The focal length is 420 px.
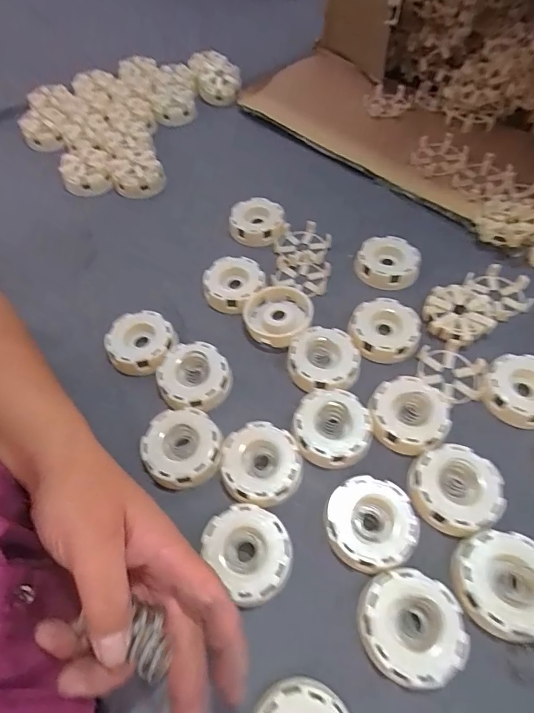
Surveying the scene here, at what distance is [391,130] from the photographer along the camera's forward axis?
62.1cm

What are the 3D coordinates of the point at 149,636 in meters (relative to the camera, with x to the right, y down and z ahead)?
(-0.061, 0.146, 0.220)

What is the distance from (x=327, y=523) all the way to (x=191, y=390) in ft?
0.52

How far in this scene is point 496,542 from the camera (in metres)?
0.30

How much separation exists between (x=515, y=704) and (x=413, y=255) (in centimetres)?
42.3

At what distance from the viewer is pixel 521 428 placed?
14.25 inches

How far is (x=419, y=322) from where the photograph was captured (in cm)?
41.0

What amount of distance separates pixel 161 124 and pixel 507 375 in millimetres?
609

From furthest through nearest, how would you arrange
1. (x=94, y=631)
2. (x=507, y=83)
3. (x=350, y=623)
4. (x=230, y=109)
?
(x=230, y=109) > (x=507, y=83) > (x=350, y=623) > (x=94, y=631)

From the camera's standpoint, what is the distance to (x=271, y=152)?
0.65 metres

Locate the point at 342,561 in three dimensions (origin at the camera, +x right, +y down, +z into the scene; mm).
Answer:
(56, 152, 312)

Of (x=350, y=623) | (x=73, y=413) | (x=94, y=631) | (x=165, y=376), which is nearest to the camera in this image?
(x=94, y=631)

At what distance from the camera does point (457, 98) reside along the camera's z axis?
1.828ft

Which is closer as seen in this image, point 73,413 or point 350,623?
point 73,413

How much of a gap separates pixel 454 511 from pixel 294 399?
15.8 cm

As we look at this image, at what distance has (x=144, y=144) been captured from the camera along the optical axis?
1.907 ft

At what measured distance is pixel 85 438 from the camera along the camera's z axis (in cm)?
26.7

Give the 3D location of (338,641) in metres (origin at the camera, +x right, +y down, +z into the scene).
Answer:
(0.054, 0.212, 0.312)

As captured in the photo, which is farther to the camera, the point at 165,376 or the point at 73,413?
the point at 165,376

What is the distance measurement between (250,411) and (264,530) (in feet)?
0.36

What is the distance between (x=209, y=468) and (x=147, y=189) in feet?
1.30

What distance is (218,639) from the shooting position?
22.5 cm

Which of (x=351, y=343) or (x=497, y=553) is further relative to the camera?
(x=351, y=343)
